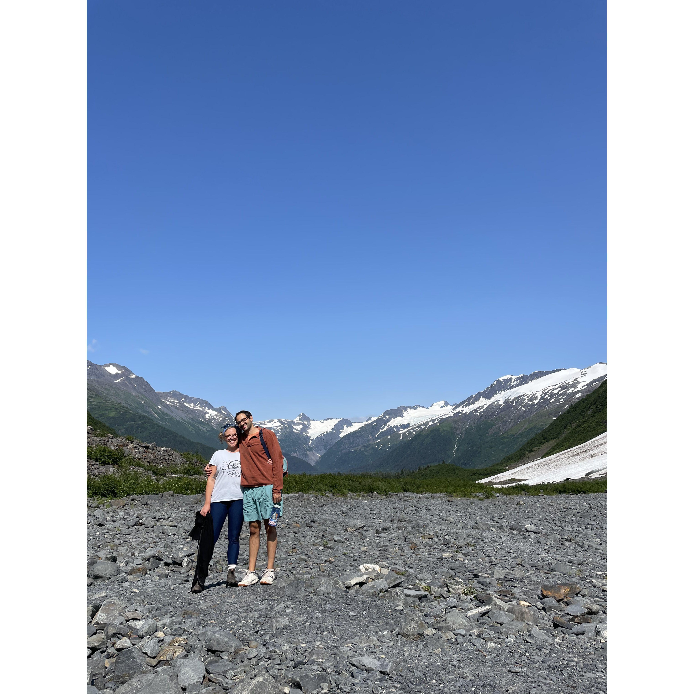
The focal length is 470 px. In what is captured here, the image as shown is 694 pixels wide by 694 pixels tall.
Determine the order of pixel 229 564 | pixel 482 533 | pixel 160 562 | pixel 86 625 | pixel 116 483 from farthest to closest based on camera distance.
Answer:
pixel 116 483
pixel 482 533
pixel 160 562
pixel 229 564
pixel 86 625

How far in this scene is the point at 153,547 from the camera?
12086 millimetres

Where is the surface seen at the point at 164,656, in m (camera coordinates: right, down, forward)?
(-2.28, 3.87, 5.84)

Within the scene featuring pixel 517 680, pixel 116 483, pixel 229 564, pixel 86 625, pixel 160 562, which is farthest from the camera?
pixel 116 483

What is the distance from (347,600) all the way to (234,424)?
12.5 feet

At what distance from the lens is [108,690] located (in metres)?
5.14

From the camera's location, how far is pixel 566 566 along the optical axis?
10516 millimetres

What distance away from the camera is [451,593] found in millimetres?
8484

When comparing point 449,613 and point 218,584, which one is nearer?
point 449,613

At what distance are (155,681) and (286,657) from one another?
150 centimetres

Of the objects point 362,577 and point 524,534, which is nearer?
point 362,577

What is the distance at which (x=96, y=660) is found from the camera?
19.2 ft

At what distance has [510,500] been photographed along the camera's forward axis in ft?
94.2

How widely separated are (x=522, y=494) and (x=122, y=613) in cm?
3322

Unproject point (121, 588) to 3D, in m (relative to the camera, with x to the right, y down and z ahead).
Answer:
(-4.22, 4.51, 8.75)

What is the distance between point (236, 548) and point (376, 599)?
2.77 metres

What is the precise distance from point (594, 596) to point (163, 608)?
7.41 m

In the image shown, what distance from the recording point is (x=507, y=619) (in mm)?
6957

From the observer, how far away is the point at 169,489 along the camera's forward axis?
26.7 m

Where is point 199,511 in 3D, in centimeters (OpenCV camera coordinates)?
(-277, 310, 880)

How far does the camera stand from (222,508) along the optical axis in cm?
885

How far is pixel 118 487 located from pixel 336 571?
18.4m

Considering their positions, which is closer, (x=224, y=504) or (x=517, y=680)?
(x=517, y=680)
